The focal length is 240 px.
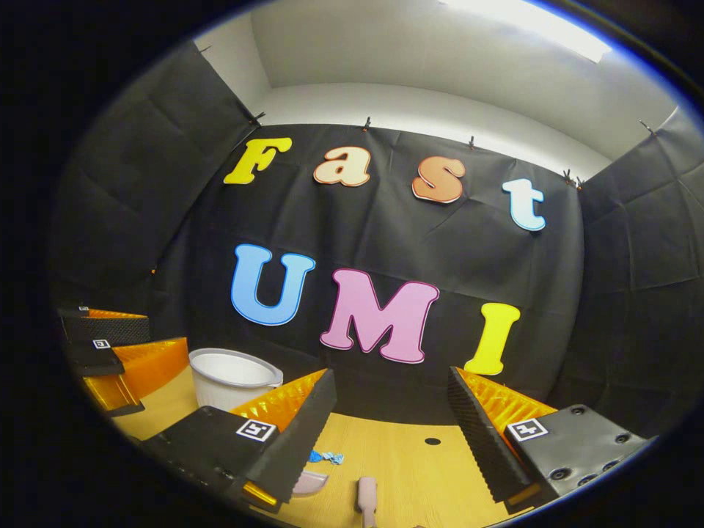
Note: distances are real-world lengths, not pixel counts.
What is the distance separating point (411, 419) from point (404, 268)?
599 mm

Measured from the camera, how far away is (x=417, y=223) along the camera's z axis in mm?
794

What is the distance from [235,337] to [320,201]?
63.4cm

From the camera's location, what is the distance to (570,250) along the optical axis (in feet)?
2.280

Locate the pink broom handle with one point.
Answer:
[367,499]

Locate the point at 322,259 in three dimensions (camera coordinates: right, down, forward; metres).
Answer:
(-0.099, -0.015, 0.774)

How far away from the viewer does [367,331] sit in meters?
0.687

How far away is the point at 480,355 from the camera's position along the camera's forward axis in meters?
0.635

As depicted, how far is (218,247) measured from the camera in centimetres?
80.2

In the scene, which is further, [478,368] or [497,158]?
[497,158]

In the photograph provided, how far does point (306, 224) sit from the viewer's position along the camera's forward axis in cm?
81.5

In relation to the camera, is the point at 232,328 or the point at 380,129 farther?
the point at 380,129

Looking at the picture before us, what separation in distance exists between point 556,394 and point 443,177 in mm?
1158

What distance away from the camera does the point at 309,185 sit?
872mm

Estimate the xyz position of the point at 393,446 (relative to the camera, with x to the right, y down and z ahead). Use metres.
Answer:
(0.089, 0.600, 0.477)

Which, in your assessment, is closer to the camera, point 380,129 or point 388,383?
point 388,383

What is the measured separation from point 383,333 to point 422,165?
77.4 cm

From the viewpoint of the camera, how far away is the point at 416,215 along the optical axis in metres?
0.804
